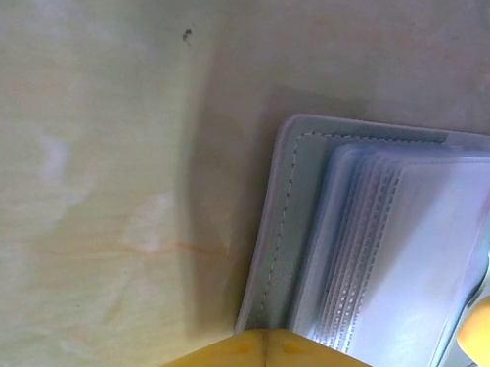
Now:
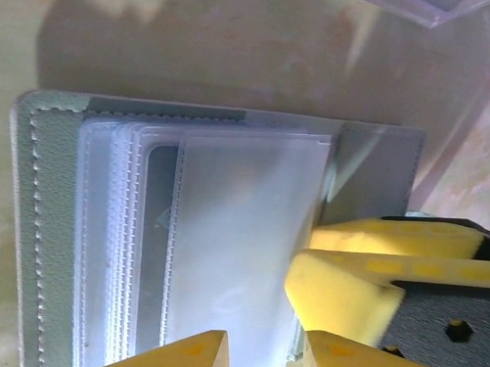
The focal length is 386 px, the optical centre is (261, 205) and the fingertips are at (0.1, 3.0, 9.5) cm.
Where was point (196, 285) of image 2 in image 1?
[384, 312]
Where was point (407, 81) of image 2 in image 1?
out of view
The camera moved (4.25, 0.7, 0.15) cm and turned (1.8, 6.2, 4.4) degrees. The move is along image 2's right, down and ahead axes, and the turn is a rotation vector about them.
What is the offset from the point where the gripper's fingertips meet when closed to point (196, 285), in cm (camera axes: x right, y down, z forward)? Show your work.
Same point in image 1: (384, 312)
Lens distortion: small
Corrected for the turn = (384, 312) rotated by (-1.8, -6.2, -4.4) degrees = (348, 314)
Parallax in x = 348 - 196 = 152 px
Pixels from centre = 348 - 261 = 87 px
Depth = (focal length * move right - pixels from centre * move ahead) / parallax = (386 * 4.25 - 87 * 0.15) / 152 = (1640.5 - 13.05) / 152 = 1627.45 / 152 = 10.7 cm
Right of the camera = (x - centre x) * depth / focal length = (196 - 261) * 10.7 / 386 = -1.8 cm
Down from the camera = (y - centre y) * depth / focal length = (285 - 205) * 10.7 / 386 = 2.2 cm
From the fingertips = (right, down, depth) - fingertips = (-1.8, 2.2, 10.7) - (0.1, 3.0, 9.5) = (-1.9, -0.8, 1.2) cm
Between the fingers? maybe
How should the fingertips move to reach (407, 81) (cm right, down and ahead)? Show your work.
Same point in image 1: out of view, so can't triangulate
Depth by eye: about 16.3 cm
Right of the camera = (x - centre x) * depth / focal length = (407 - 261) * 16.3 / 386 = 6.2 cm
Down from the camera = (y - centre y) * depth / focal length = (81 - 205) * 16.3 / 386 = -5.2 cm
From the fingertips = (right, down, depth) - fingertips = (6.2, -5.2, 16.3) - (0.1, 3.0, 9.5) = (6.1, -8.2, 6.8) cm
Between the fingers? no
